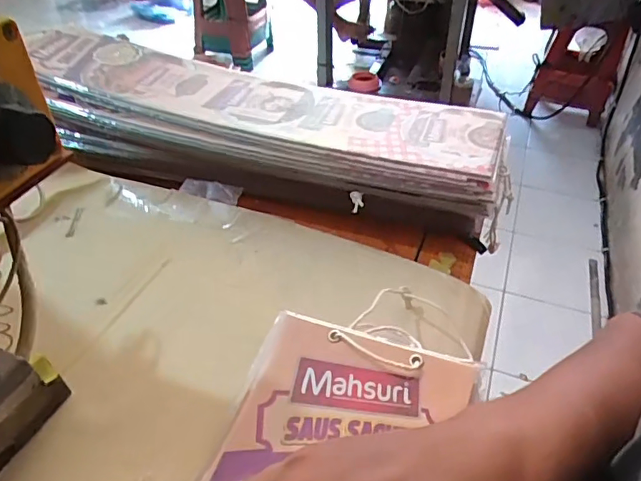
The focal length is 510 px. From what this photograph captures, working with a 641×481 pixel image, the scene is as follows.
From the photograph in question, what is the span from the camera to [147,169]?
55.0cm

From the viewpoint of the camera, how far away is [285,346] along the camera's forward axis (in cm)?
32.2

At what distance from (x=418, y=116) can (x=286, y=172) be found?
5.78 inches

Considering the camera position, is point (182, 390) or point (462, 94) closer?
point (182, 390)

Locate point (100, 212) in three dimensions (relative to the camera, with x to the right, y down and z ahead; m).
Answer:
(-0.218, -0.028, 0.506)

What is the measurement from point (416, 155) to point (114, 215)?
0.977 ft

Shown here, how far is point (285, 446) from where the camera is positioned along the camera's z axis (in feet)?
0.92

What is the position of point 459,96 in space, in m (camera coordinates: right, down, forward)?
(0.681, -0.702, 2.498)

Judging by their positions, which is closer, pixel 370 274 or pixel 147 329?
pixel 147 329

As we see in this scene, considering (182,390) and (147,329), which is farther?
(147,329)

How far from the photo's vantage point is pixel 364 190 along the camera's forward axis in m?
0.46

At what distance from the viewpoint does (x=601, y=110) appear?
2.25 m

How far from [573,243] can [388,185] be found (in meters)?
1.54

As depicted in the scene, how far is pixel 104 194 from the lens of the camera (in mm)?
512

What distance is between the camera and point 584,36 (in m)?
2.09

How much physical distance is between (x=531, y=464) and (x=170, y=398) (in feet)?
0.79

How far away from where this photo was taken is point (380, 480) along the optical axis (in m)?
0.20

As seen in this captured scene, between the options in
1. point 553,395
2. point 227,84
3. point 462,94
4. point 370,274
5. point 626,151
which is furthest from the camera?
point 462,94

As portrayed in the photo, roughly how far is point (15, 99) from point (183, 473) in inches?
9.10

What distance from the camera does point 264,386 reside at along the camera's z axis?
30.6 centimetres

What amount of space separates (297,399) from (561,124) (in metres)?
2.35

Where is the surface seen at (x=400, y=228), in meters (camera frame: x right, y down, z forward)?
(0.078, -0.011, 0.494)

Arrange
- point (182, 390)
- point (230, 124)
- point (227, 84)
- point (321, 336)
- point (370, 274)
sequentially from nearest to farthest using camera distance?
point (321, 336) < point (182, 390) < point (370, 274) < point (230, 124) < point (227, 84)
